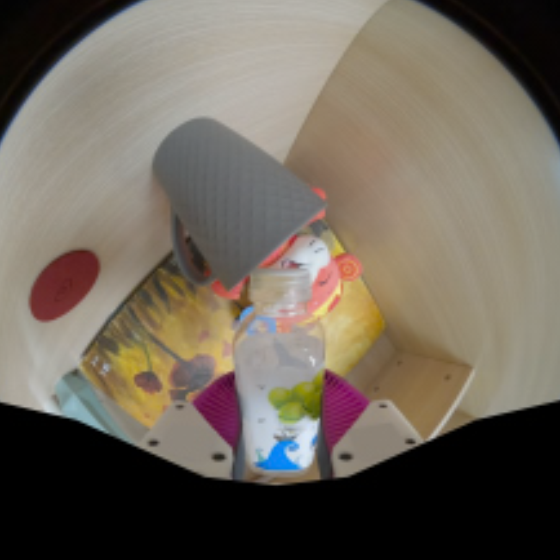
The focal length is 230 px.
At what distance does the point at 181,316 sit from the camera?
0.31m

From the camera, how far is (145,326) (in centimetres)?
28.8

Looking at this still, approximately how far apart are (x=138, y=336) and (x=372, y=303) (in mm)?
440

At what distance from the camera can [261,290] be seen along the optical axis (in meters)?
0.12

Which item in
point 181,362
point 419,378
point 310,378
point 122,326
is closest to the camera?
point 310,378

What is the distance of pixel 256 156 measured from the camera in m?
0.12

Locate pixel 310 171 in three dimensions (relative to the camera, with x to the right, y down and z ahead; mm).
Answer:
(47, -164, 313)

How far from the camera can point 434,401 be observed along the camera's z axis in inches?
11.72

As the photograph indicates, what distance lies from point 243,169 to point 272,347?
9.4 centimetres

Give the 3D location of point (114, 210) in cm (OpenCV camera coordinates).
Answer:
(-12.4, -5.3, 12.9)

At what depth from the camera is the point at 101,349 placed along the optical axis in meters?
0.26

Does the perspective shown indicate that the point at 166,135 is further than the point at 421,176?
No

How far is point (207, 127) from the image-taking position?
0.378 feet

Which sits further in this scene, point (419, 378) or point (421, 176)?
point (419, 378)

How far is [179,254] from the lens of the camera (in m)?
0.17

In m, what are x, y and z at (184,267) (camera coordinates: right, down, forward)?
(-0.080, -0.011, 0.177)

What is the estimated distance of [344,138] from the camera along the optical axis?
0.714 ft

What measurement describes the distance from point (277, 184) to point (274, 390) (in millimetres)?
107

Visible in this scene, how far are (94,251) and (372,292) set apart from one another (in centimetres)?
45.4

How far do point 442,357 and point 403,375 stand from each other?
0.11m

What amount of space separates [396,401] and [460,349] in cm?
18.1

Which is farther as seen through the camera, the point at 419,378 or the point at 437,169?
the point at 419,378

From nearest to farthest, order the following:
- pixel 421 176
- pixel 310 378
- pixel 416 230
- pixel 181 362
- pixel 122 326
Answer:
pixel 310 378 < pixel 421 176 < pixel 416 230 < pixel 122 326 < pixel 181 362
